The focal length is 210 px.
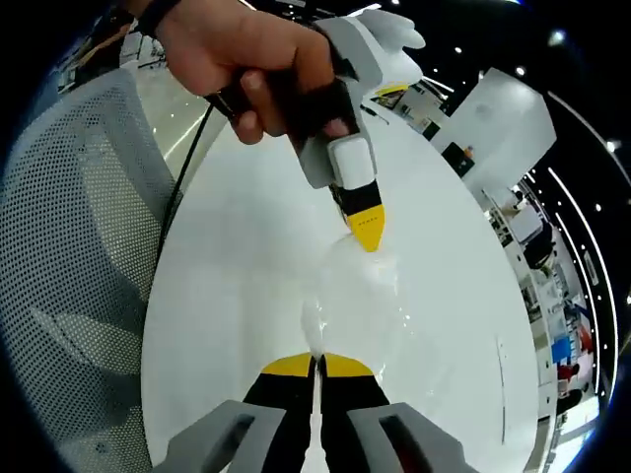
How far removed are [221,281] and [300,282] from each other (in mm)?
74

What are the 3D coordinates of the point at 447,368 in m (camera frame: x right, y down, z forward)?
(0.181, 0.165, 0.210)

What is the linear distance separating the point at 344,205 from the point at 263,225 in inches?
4.27

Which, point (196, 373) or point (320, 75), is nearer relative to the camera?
point (320, 75)

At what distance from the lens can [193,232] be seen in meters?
0.175

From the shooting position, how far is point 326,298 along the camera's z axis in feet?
0.653

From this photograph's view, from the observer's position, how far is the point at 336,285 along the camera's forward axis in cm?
21.2

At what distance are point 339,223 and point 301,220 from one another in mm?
55

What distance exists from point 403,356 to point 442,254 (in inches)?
9.51

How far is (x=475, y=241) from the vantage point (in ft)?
1.686

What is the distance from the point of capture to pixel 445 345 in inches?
9.07

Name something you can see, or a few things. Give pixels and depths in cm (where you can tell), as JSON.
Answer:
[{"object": "grey mesh chair", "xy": [70, 255]}, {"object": "white oval table", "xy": [237, 297], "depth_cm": 16.3}, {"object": "zip bag", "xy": [357, 297], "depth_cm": 21.5}]

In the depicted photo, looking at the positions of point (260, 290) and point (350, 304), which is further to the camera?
point (350, 304)

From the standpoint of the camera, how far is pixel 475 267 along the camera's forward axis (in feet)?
1.353

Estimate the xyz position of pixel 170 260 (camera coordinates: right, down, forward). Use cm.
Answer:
(-13.0, 1.0, 15.0)

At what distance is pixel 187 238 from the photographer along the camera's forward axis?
0.168 m

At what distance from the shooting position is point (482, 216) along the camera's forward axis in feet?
2.576
